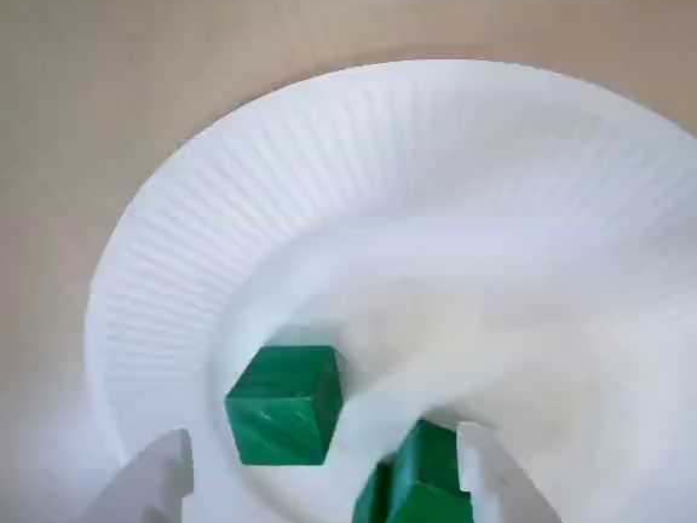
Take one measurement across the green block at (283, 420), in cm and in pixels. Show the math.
Real span ≈ 2.8 cm
Endpoints: (283, 346), (283, 464)
Span in the image = 464 − 346 = 118 px
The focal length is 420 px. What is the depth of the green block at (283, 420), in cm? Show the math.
Depth = focal length × real span / span in the image = 420 × 2.8 / 118 = 10.0 cm
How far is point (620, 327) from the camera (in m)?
0.102
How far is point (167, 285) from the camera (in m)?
0.102
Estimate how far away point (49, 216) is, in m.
0.106
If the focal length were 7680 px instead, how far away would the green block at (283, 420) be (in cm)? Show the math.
Depth = focal length × real span / span in the image = 7680 × 2.8 / 118 = 182.2 cm
